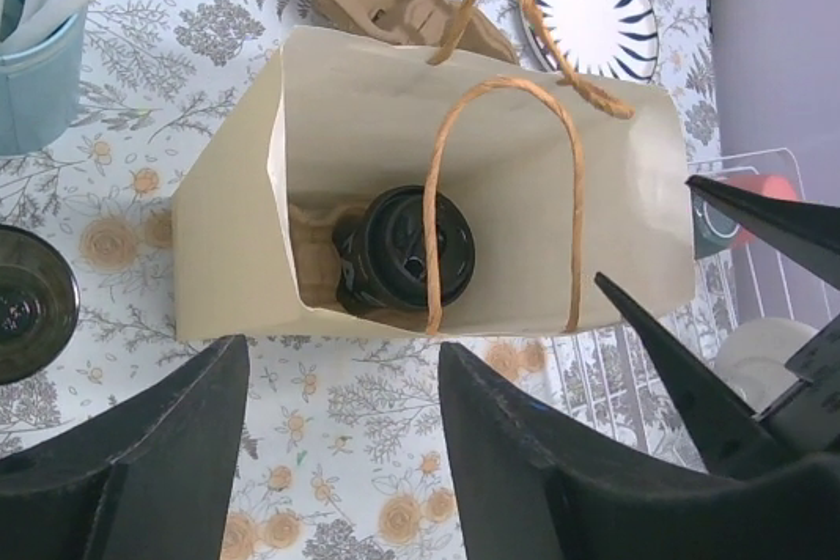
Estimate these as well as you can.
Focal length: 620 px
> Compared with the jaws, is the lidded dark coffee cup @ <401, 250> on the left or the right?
Should be right.
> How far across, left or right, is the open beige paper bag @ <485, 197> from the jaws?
10cm right, approximately.
